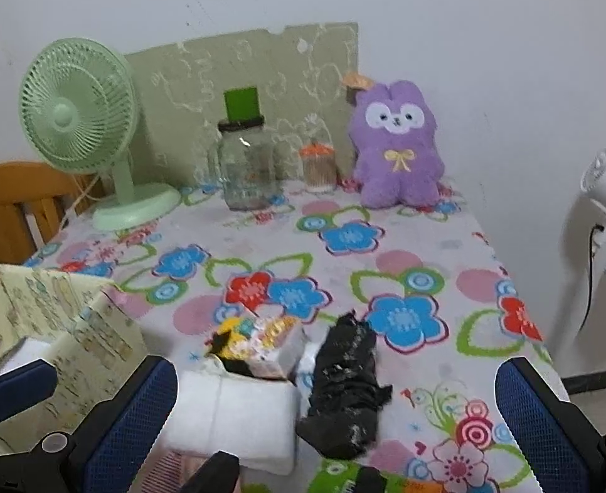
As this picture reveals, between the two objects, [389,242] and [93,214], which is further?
[93,214]

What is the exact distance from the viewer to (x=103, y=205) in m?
0.645

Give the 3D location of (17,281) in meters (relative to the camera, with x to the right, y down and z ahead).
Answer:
(-0.275, 0.032, 0.295)

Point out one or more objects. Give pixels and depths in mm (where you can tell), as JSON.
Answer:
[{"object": "glass jar", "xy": [248, 169]}, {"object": "yellow fabric bin", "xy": [25, 316], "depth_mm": 316}, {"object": "folded white towel", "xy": [232, 417], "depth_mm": 230}, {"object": "purple plush toy", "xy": [398, 153], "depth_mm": 534}, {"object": "green desk fan", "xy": [81, 122], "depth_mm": 466}, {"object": "crumpled black bag", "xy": [345, 398], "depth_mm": 227}]

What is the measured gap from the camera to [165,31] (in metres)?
0.600

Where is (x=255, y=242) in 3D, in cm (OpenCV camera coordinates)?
(-6.1, -0.5, 49.9)

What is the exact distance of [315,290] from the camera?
15.49 inches

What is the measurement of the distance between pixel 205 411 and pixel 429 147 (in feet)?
1.564

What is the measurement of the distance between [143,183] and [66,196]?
223 millimetres

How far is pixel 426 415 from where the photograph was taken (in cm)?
24.4

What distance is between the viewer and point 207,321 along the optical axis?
1.197 ft

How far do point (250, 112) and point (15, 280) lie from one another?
0.385 metres

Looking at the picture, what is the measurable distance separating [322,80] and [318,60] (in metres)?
0.035

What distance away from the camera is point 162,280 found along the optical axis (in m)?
0.441

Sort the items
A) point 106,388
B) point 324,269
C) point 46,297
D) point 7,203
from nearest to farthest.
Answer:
1. point 106,388
2. point 46,297
3. point 324,269
4. point 7,203

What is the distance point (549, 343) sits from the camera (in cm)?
83.0

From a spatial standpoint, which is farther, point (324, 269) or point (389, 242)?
point (389, 242)

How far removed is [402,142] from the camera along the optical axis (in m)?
0.536
